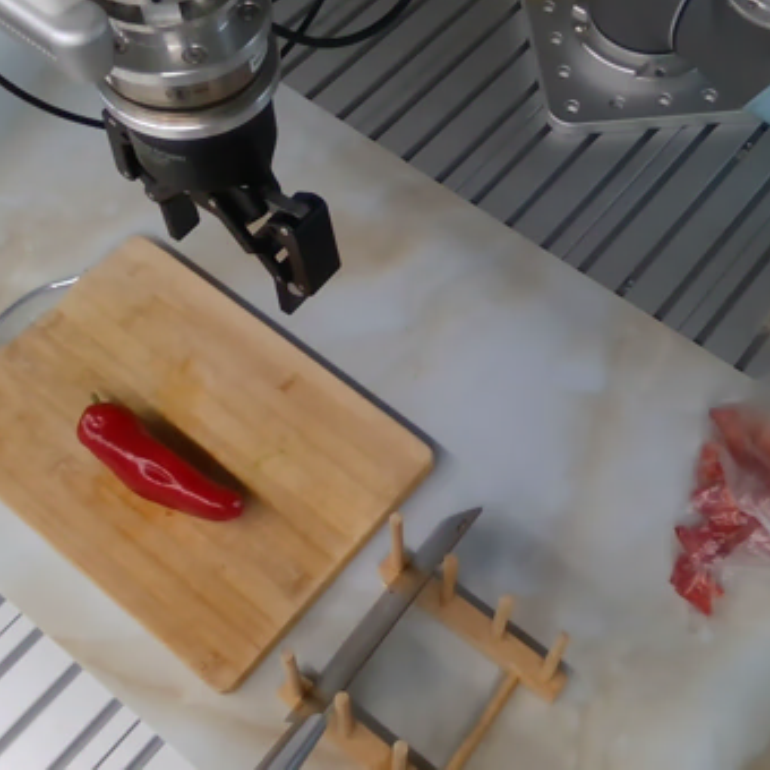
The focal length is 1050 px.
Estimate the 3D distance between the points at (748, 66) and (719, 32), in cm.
3.9
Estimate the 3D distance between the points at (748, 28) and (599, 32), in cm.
19.5
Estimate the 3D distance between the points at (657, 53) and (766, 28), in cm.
16.5
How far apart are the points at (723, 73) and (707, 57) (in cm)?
2.0
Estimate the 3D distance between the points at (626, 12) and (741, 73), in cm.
13.6
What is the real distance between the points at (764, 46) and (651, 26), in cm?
13.0
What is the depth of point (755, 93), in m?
0.89
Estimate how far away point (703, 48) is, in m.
0.91
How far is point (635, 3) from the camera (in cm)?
94.4
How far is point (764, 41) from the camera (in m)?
0.85
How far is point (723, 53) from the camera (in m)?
0.89
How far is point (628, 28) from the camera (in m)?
0.97
